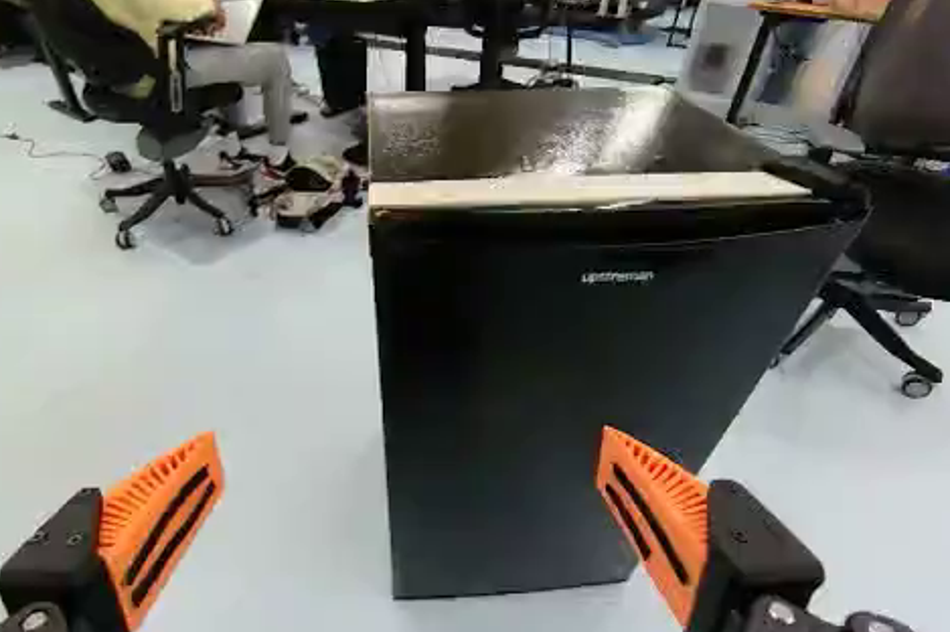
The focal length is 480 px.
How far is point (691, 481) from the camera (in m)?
0.145
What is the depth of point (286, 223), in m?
2.044
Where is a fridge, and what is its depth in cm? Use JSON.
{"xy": [493, 359], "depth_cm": 51.8}
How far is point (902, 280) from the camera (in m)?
1.079
